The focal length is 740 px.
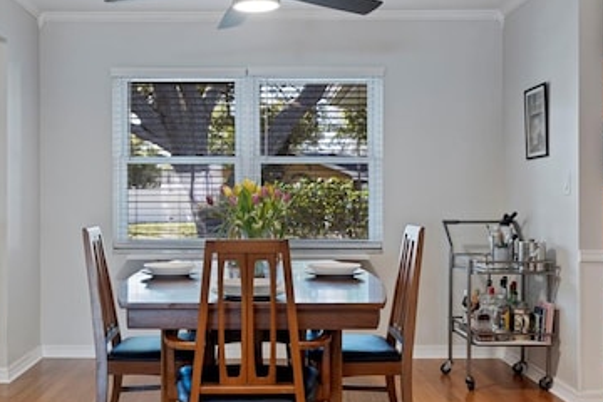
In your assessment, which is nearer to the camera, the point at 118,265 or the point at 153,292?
the point at 153,292

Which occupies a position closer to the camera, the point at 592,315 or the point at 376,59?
the point at 592,315

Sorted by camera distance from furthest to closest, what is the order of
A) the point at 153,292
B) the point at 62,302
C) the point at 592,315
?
the point at 62,302 > the point at 592,315 > the point at 153,292

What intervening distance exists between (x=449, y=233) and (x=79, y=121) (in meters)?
2.67

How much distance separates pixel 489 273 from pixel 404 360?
154 centimetres

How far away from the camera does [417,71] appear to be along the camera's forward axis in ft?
17.1

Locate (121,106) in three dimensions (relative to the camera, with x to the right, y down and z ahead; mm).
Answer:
(-1258, -661, 5077)

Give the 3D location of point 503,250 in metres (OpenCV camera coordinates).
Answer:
(1.20, 0.30, 4.51)

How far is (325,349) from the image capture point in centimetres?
268

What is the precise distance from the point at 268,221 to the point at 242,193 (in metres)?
0.15

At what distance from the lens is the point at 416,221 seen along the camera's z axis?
5187 mm

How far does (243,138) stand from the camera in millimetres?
5115

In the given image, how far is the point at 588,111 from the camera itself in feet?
13.1

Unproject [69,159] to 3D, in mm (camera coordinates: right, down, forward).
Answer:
(-1616, -286, 5039)

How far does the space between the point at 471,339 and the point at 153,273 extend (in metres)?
2.03

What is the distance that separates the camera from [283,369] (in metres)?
2.68

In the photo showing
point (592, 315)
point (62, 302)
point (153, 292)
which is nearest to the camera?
point (153, 292)

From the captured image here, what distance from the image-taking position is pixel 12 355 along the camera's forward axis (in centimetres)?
442

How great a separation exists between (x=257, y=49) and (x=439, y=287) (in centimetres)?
208

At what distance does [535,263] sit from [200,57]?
2.57 metres

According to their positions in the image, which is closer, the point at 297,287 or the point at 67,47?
the point at 297,287

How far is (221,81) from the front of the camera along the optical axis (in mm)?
5138

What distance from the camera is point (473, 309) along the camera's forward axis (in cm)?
450
